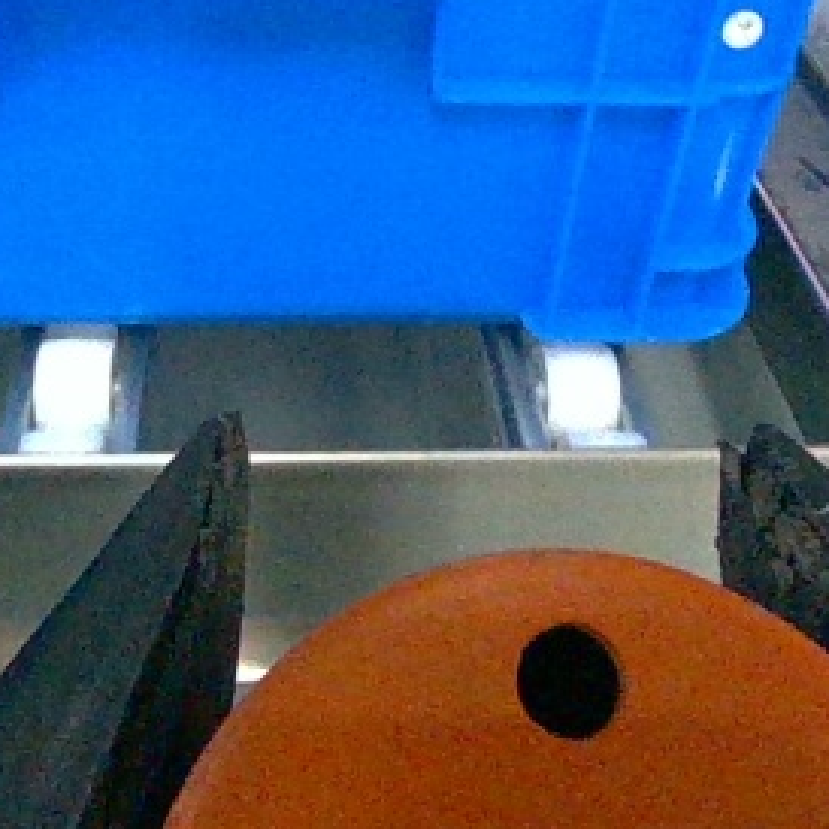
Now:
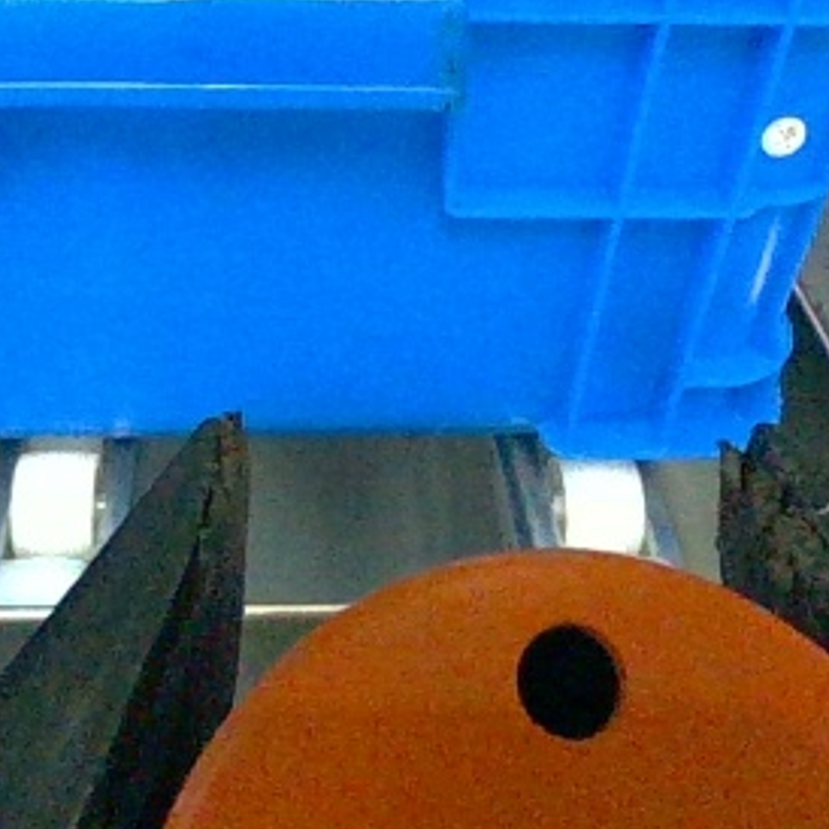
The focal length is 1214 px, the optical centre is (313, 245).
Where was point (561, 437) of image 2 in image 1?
[542, 322]
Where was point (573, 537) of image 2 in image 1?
[554, 420]
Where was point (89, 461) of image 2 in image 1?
[106, 346]
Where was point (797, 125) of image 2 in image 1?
[754, 18]
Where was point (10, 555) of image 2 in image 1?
[34, 425]
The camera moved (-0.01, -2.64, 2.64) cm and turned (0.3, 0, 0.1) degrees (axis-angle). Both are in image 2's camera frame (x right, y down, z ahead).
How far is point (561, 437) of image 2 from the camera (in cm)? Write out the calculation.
Match in image 1: (542, 322)
Lens distortion: small
Without the rotation = (542, 322) rotated by (-0.3, 0, -0.1) degrees = (542, 328)
Parallax in y = 328 - 437 = -109 px
Pixels from centre = 328 - 245 = 83 px
Depth = (focal length * move down - pixels from centre * move ahead) / parallax = (1214 * (-2.64) - 83 * 2.64) / (-109) = (-3204.96 - 219.12) / (-109) = -3424.08 / (-109) = 31.4 cm
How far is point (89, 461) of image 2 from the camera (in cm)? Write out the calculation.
Match in image 1: (106, 346)
Lens distortion: small
Without the rotation = (106, 346) rotated by (-0.3, 0, -0.1) degrees = (106, 353)
Parallax in y = 353 - 461 = -108 px
Pixels from centre = 353 - 245 = 108 px
Depth = (focal length * move down - pixels from centre * move ahead) / parallax = (1214 * (-2.64) - 108 * 2.64) / (-108) = (-3204.96 - 285.12) / (-108) = -3490.08 / (-108) = 32.3 cm
